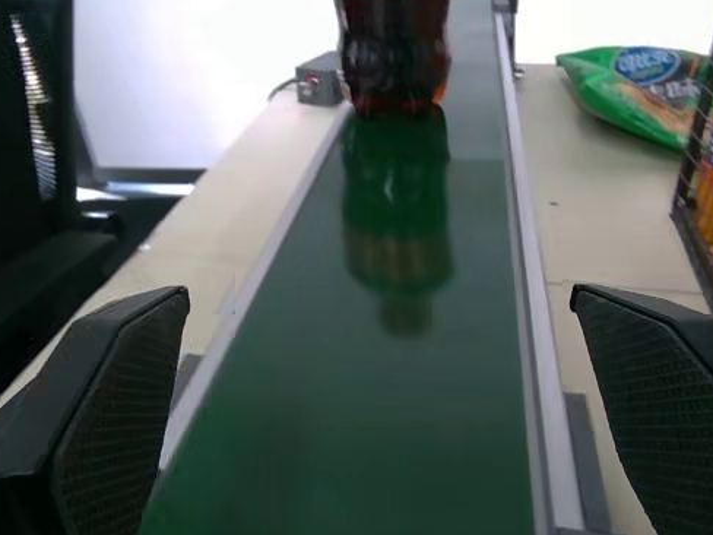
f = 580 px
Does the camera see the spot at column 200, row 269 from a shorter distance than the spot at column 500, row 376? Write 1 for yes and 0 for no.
0

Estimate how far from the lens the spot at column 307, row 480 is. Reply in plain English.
About 12.8 cm.

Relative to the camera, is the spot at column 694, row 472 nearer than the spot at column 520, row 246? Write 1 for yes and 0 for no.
1

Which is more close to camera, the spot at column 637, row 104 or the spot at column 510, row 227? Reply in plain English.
The spot at column 510, row 227 sits closer.

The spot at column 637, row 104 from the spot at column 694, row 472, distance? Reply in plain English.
Around 41.0 cm, point to point.

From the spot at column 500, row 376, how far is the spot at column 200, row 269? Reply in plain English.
roughly 23.0 cm

